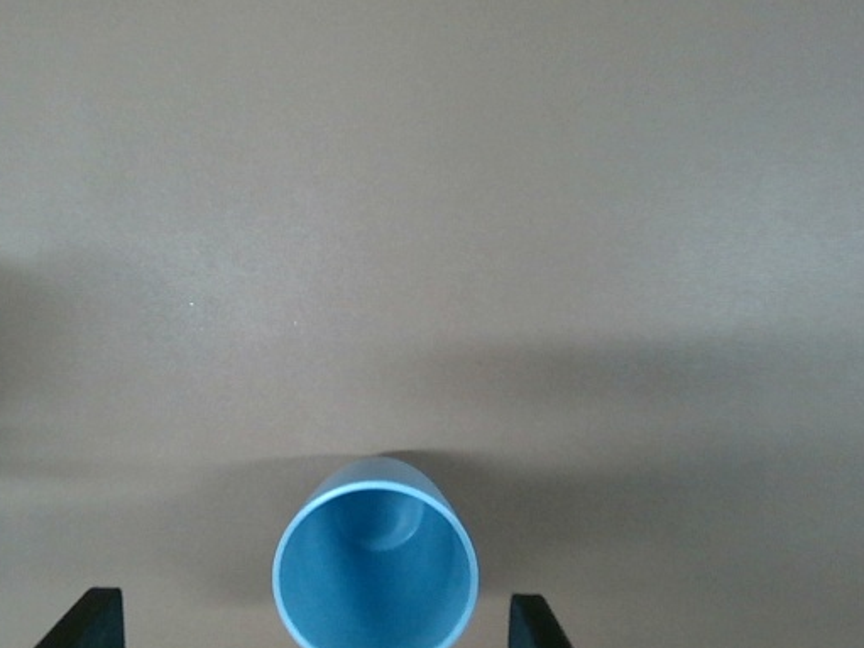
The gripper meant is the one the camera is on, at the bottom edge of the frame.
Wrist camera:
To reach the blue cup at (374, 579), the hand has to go right.
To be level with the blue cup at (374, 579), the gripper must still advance 160 mm.
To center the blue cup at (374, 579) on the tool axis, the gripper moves 18 mm right and 50 mm down.
